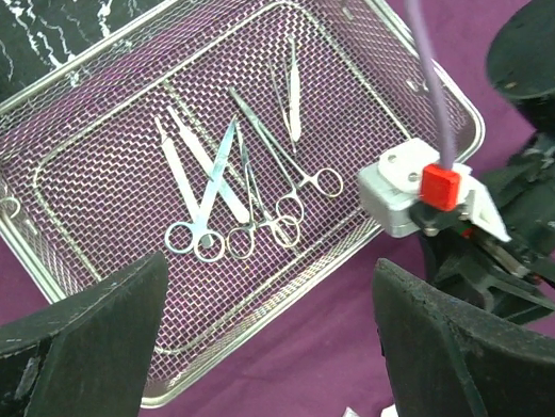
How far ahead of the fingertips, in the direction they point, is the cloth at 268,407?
21 millimetres or so.
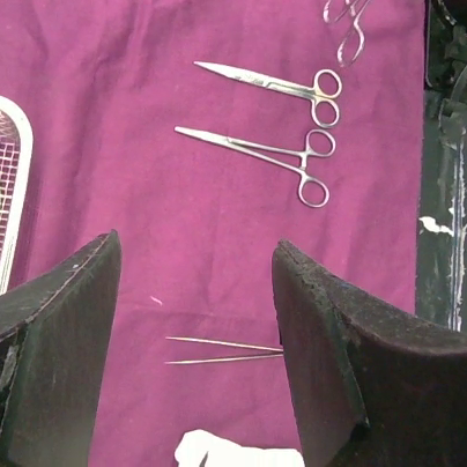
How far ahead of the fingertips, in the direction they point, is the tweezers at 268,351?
49 millimetres or so.
